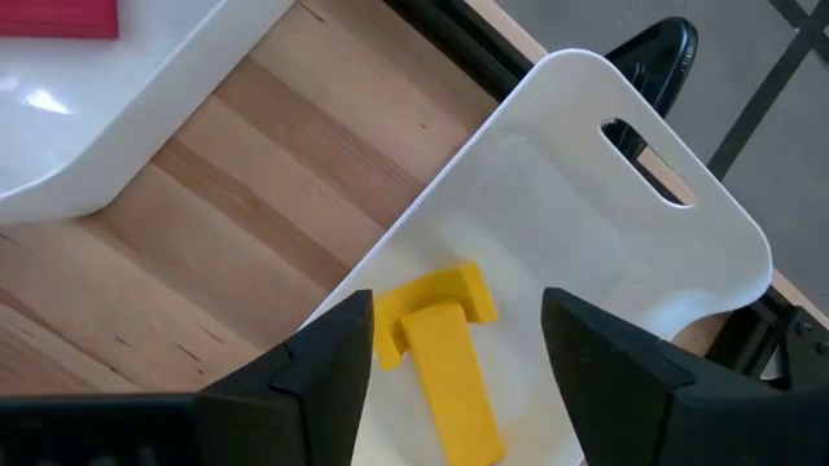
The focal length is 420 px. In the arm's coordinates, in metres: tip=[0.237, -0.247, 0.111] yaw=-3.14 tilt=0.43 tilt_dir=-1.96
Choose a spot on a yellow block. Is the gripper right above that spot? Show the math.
Yellow block: at (435, 328)
Where the gripper would land: (403, 277)
Gap right in the picture ≈ 0.014 m
Gap up in the picture ≈ -0.024 m
Picture right, in the arm's axes = (cos(yaw), sin(yaw)) = (cos(-3.14), sin(-3.14)) = (-1.000, -0.002)
Picture up, in the arm's axes = (-sin(yaw), cos(yaw)) = (0.002, -1.000)
Move = gap right · picture right + gap up · picture up = 0.014 · (-1.000, -0.002) + (-0.024) · (0.002, -1.000) = (-0.014, 0.024) m
New position = tip + move = (0.237, -0.247) + (-0.014, 0.024) = (0.223, -0.223) m
Distance to move = √((-0.014)² + 0.024²) = 0.028 m
Lined up (within 0.02 m)? 0.028 ≥ 0.02, so no
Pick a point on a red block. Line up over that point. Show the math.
Red block: at (56, 25)
Where the gripper would land: (403, 277)
Gap right in the picture ≈ -0.160 m
Gap up in the picture ≈ 0.115 m
Picture right, in the arm's axes = (cos(yaw), sin(yaw)) = (cos(-3.14), sin(-3.14)) = (-1.000, -0.002)
Picture up, in the arm's axes = (-sin(yaw), cos(yaw)) = (0.002, -1.000)
Move = gap right · picture right + gap up · picture up = -0.160 · (-1.000, -0.002) + 0.115 · (0.002, -1.000) = (0.160, -0.115) m
New position = tip + move = (0.237, -0.247) + (0.160, -0.115) = (0.397, -0.362) m
Distance to move = √(0.160² + (-0.115)²) = 0.197 m
Lined up before moving (within 0.02 m)? 0.197 ≥ 0.02, so no
